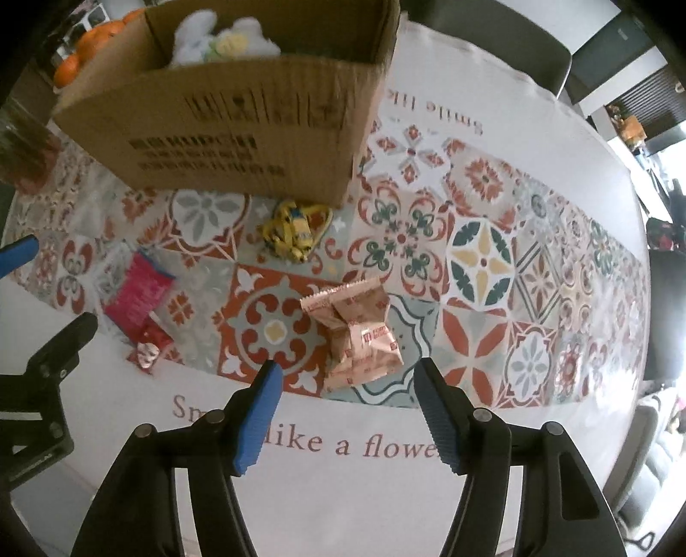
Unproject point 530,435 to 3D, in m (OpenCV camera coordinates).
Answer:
(0.055, 0.042, 0.057)

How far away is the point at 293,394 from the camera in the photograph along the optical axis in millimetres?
213

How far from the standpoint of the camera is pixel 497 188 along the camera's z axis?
0.250 metres

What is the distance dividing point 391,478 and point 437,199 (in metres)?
0.285

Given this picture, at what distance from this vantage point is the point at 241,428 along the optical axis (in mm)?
72

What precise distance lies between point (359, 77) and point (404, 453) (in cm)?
28.4

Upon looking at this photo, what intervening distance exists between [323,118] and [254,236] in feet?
0.443

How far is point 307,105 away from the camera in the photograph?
0.317 ft

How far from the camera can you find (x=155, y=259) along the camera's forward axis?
204mm

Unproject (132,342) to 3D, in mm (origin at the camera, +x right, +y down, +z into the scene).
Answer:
(-213, 47, 195)

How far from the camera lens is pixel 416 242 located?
0.233m

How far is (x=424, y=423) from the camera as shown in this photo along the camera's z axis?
0.225 m

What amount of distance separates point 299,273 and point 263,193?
0.077 meters

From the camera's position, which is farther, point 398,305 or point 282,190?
point 398,305

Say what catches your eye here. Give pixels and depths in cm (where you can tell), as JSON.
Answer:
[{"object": "pink snack packet", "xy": [137, 295], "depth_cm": 18.4}, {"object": "round table", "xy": [428, 505], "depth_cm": 22.1}, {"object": "white plush toy", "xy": [214, 38]}, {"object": "open cardboard box", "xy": [240, 124], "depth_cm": 11.2}, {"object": "small red packet", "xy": [148, 347], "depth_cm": 18.1}]

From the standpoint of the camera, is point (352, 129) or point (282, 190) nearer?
point (352, 129)

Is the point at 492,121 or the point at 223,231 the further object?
the point at 492,121

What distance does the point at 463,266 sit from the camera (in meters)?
0.238
